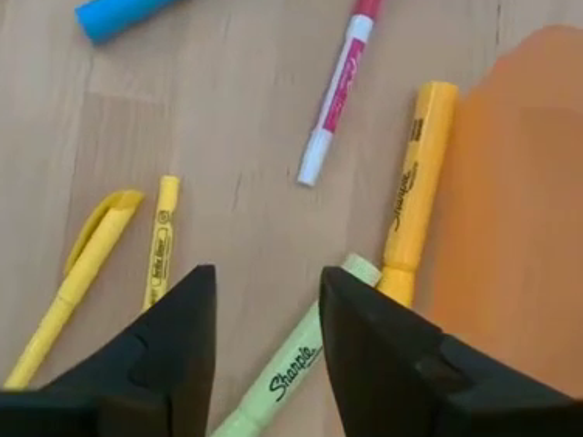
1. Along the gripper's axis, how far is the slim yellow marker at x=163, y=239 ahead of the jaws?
132 mm
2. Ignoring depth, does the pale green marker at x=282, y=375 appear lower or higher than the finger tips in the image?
lower
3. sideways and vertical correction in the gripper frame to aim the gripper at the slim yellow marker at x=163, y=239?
left by 41 mm / down by 42 mm
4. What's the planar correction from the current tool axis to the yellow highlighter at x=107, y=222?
left by 68 mm / down by 34 mm
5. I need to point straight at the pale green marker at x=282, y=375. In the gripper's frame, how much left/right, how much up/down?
right by 16 mm / down by 99 mm
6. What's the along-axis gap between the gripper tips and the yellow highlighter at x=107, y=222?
133 mm
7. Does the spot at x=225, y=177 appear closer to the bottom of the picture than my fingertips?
no
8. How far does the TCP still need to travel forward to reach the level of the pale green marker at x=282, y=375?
100 mm
